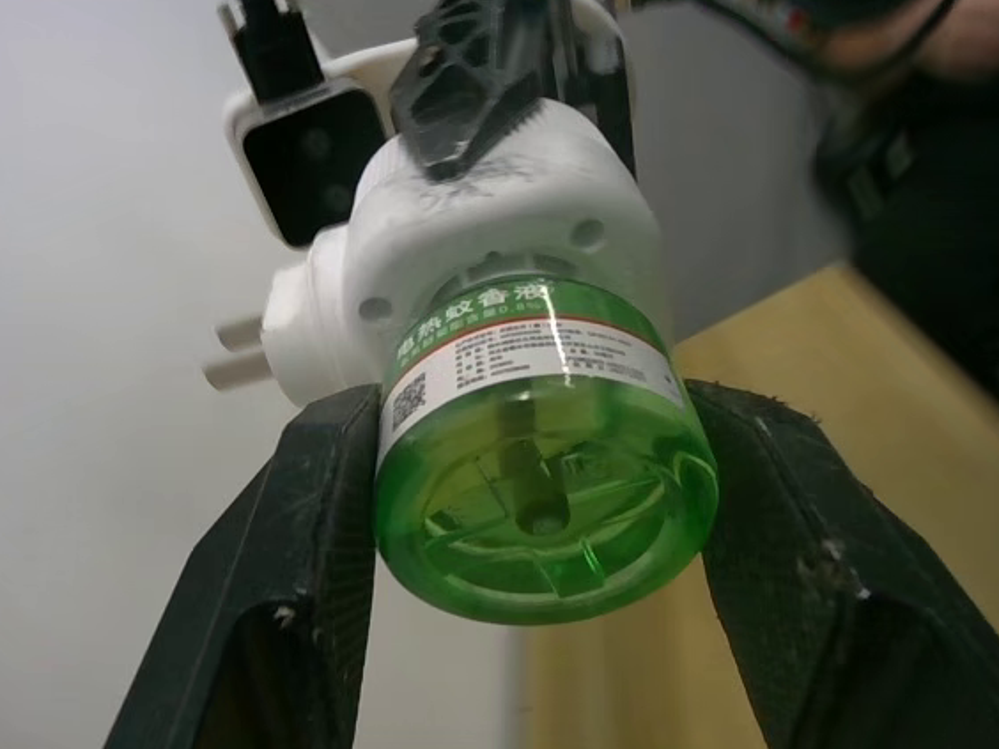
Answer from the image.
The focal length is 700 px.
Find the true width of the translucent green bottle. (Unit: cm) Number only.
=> 3.7
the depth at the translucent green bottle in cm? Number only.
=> 8.4
